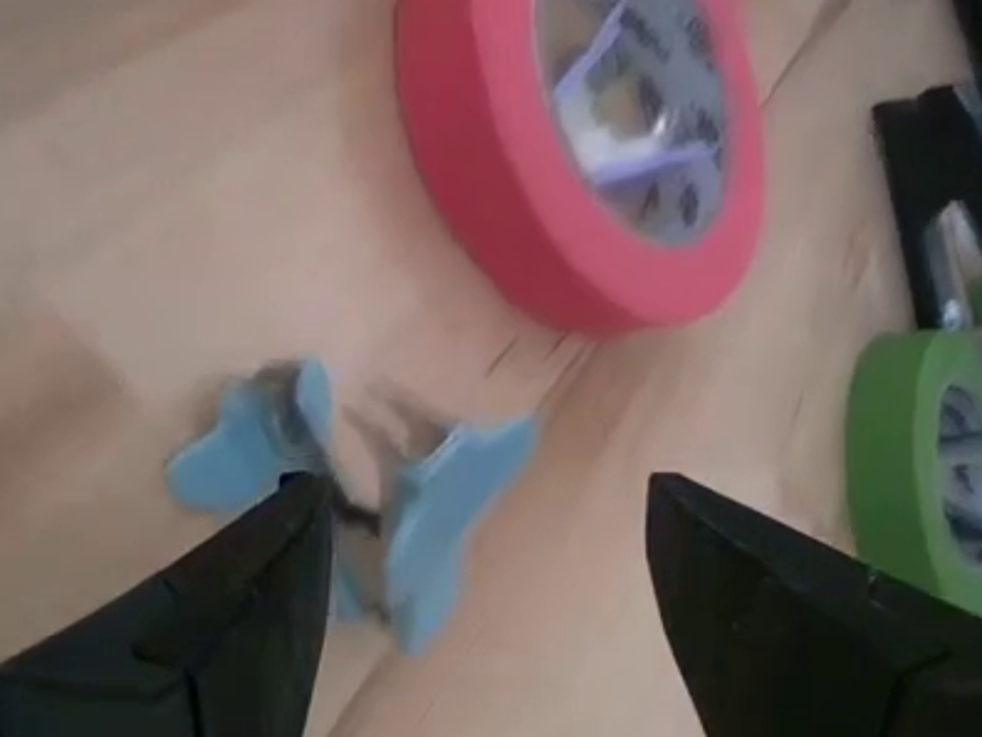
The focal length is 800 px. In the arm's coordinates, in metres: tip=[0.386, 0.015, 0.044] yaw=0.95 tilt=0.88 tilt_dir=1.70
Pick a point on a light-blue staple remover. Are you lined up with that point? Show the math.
Light-blue staple remover: at (354, 505)
Where the gripper would land if lowered vertically: (453, 516)
Offset right in the picture ≈ 0.002 m
Offset up in the picture ≈ 0.002 m
Picture right, in the arm's axes = (cos(yaw), sin(yaw)) = (cos(0.95), sin(0.95)) = (0.582, 0.813)
Picture up, in the arm's axes = (-sin(yaw), cos(yaw)) = (-0.813, 0.582)
Move = offset right × picture right + offset up × picture up = 0.002 × (0.582, 0.813) + 0.002 × (-0.813, 0.582) = (0.000, 0.003) m
New position = tip + move = (0.386, 0.015) + (0.000, 0.003) = (0.386, 0.018) m
Distance to move = √(0.000² + 0.003²) = 0.003 m
Lined up (within 0.02 m)? 0.003 < 0.02, so yes
